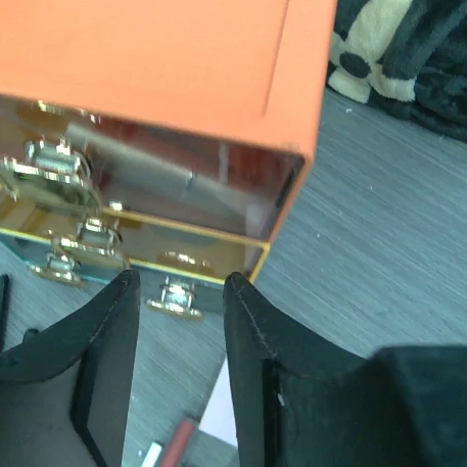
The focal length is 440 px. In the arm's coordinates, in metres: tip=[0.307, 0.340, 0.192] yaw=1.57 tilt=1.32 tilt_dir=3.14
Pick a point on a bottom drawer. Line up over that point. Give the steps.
Bottom drawer: at (167, 288)
Going straight down, the gripper lands at: (185, 361)
Gap right in the image ≈ -0.010 m
Gap up in the image ≈ 0.037 m
Image right, in the arm's axes = (cos(yaw), sin(yaw)) = (cos(1.57), sin(1.57)) = (0.001, 1.000)
Image up, in the arm's axes = (-sin(yaw), cos(yaw)) = (-1.000, 0.001)
Move = gap right · image right + gap up · image up = -0.010 · (0.001, 1.000) + 0.037 · (-1.000, 0.001) = (-0.037, -0.010) m
Goal = tip + move = (0.307, 0.340) + (-0.037, -0.010) = (0.270, 0.330) m
Length of the move = √((-0.037)² + (-0.010)²) = 0.038 m
Lined up to begin with (within 0.02 m)? 0.038 ≥ 0.02, so no
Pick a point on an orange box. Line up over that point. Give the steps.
Orange box: at (95, 103)
Going straight down, the gripper lands at: (185, 361)
Gap right in the image ≈ -0.022 m
Gap up in the image ≈ 0.036 m
Image right, in the arm's axes = (cos(yaw), sin(yaw)) = (cos(1.57), sin(1.57)) = (0.001, 1.000)
Image up, in the arm's axes = (-sin(yaw), cos(yaw)) = (-1.000, 0.001)
Move = gap right · image right + gap up · image up = -0.022 · (0.001, 1.000) + 0.036 · (-1.000, 0.001) = (-0.036, -0.022) m
Goal = tip + move = (0.307, 0.340) + (-0.036, -0.022) = (0.271, 0.318) m
Length of the move = √((-0.036)² + (-0.022)²) = 0.042 m
Lined up to begin with (within 0.02 m)? 0.042 ≥ 0.02, so no
